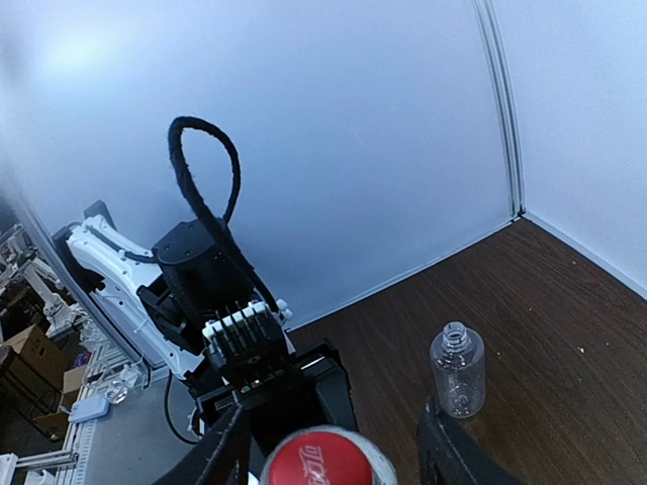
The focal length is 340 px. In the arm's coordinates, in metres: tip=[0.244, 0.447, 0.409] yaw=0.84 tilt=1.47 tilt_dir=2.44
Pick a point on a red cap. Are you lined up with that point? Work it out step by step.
Red cap: pixel (319, 457)
Going straight down, the gripper lands at: (367, 470)
Offset right in the image ~ -0.019 m
Offset up in the image ~ 0.009 m
Image right, in the arm's axes = (cos(yaw), sin(yaw)) = (cos(0.84), sin(0.84)) = (0.667, 0.745)
Image up, in the arm's axes = (-sin(yaw), cos(yaw)) = (-0.745, 0.667)
Move = offset right * image right + offset up * image up = -0.019 * (0.667, 0.745) + 0.009 * (-0.745, 0.667) = (-0.019, -0.008) m
Goal = tip + move = (0.244, 0.447) + (-0.019, -0.008) = (0.225, 0.439) m
Distance to move = sqrt((-0.019)**2 + (-0.008)**2) = 0.021 m
Lined up (within 0.02 m)? 0.021 >= 0.02, so no
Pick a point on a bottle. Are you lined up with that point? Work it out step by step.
Bottle: pixel (457, 351)
Going straight down, the gripper lands at: (367, 470)
Offset right in the image ~ 0.075 m
Offset up in the image ~ 0.201 m
Image right, in the arm's axes = (cos(yaw), sin(yaw)) = (cos(0.84), sin(0.84)) = (0.667, 0.745)
Image up, in the arm's axes = (-sin(yaw), cos(yaw)) = (-0.745, 0.667)
Move = offset right * image right + offset up * image up = 0.075 * (0.667, 0.745) + 0.201 * (-0.745, 0.667) = (-0.100, 0.190) m
Goal = tip + move = (0.244, 0.447) + (-0.100, 0.190) = (0.144, 0.637) m
Distance to move = sqrt((-0.100)**2 + 0.190**2) = 0.215 m
Lined up (within 0.02 m)? 0.215 >= 0.02, so no
